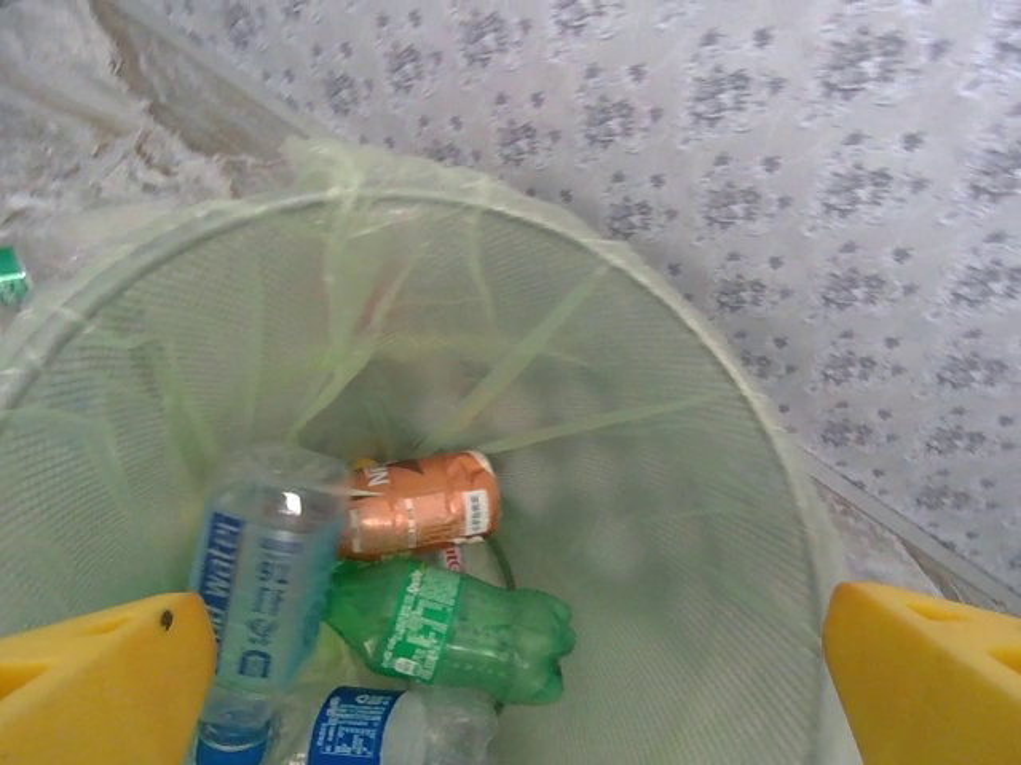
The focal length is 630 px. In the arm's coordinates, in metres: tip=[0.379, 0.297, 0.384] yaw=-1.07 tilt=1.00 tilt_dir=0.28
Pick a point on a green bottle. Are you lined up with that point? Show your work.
Green bottle: pixel (455, 630)
Spot straight below the gripper: (350, 706)
Error right in the picture: about 0.047 m
Error up in the picture: about 0.034 m
Picture right, in the arm's axes = (cos(yaw), sin(yaw)) = (cos(-1.07), sin(-1.07)) = (0.480, -0.877)
Picture up, in the arm's axes = (-sin(yaw), cos(yaw)) = (0.877, 0.480)
Move = error right * picture right + error up * picture up = 0.047 * (0.480, -0.877) + 0.034 * (0.877, 0.480) = (0.052, -0.025) m
Goal = tip + move = (0.379, 0.297) + (0.052, -0.025) = (0.431, 0.272) m
Distance to move = sqrt(0.052^2 + (-0.025)^2) = 0.058 m
Lined up (within 0.02 m)? 0.058 >= 0.02, so no
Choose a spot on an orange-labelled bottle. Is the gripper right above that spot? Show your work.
Orange-labelled bottle: pixel (418, 502)
Spot straight below the gripper: (350, 706)
Error right in the picture: about 0.024 m
Error up in the picture: about 0.102 m
Picture right, in the arm's axes = (cos(yaw), sin(yaw)) = (cos(-1.07), sin(-1.07)) = (0.480, -0.877)
Picture up, in the arm's axes = (-sin(yaw), cos(yaw)) = (0.877, 0.480)
Move = error right * picture right + error up * picture up = 0.024 * (0.480, -0.877) + 0.102 * (0.877, 0.480) = (0.101, 0.028) m
Goal = tip + move = (0.379, 0.297) + (0.101, 0.028) = (0.480, 0.325) m
Distance to move = sqrt(0.101^2 + 0.028^2) = 0.105 m
Lined up (within 0.02 m)? 0.105 >= 0.02, so no
